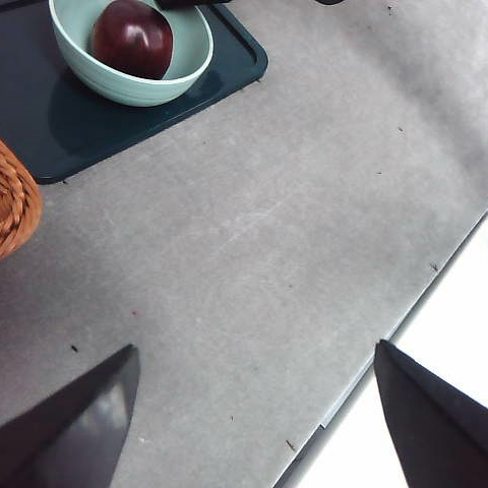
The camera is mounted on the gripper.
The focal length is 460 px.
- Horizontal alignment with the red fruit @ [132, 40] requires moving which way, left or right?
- Left.
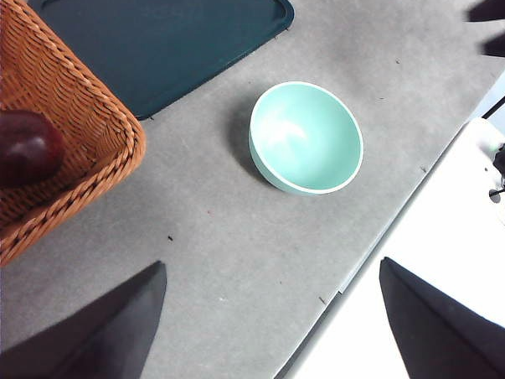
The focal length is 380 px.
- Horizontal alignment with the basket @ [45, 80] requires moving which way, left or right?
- Left.
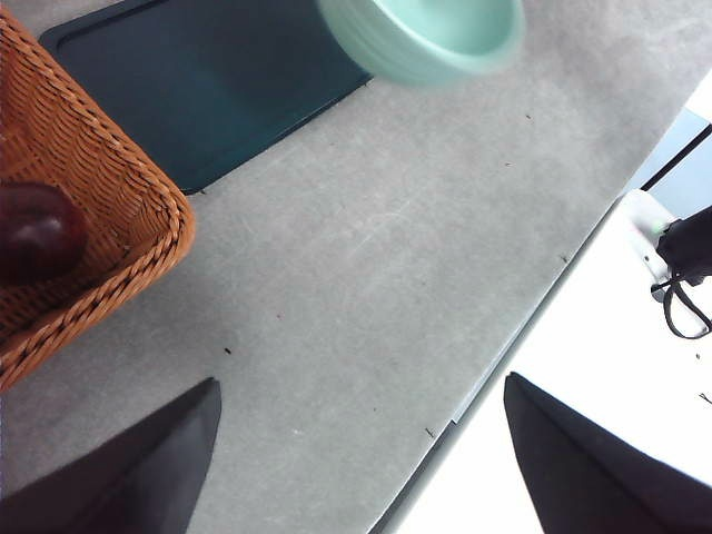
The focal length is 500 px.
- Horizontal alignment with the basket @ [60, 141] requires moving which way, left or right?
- Left.
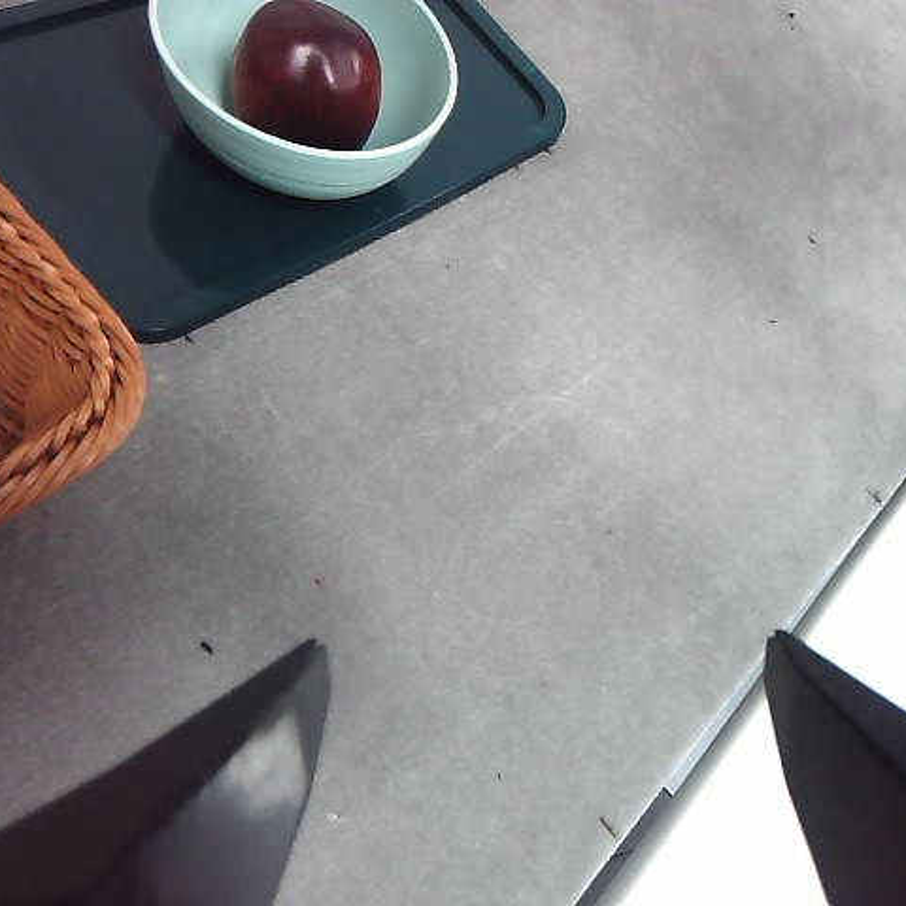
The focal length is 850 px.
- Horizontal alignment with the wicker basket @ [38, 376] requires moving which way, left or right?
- Left.
